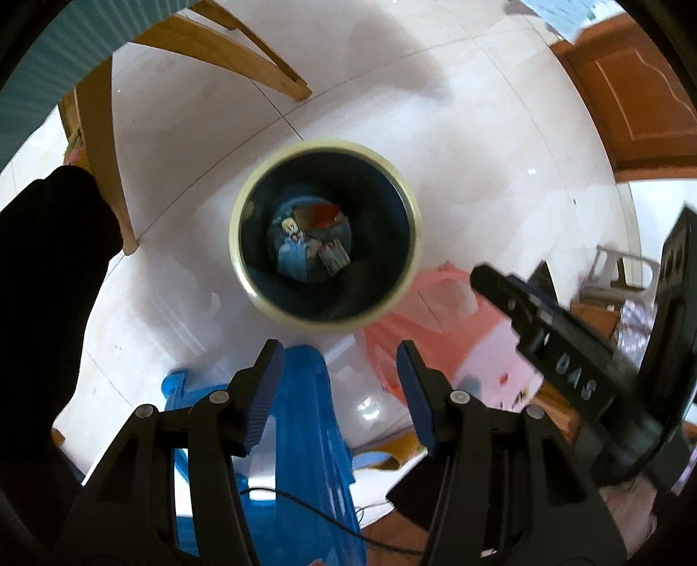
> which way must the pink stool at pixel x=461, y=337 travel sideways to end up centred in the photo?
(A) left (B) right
A
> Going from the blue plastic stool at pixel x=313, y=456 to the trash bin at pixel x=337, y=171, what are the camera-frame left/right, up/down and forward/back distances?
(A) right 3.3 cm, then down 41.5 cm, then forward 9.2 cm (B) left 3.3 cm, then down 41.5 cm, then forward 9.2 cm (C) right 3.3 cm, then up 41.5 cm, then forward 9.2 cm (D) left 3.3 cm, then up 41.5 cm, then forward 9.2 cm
C
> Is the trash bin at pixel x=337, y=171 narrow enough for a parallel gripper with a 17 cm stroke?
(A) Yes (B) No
B
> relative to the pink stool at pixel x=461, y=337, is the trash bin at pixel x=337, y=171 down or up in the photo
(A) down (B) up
B
